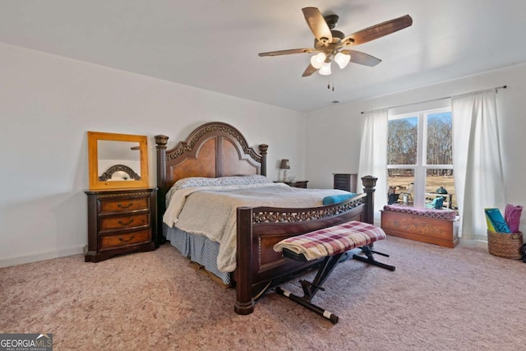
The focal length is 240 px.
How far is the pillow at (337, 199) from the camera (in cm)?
266.8
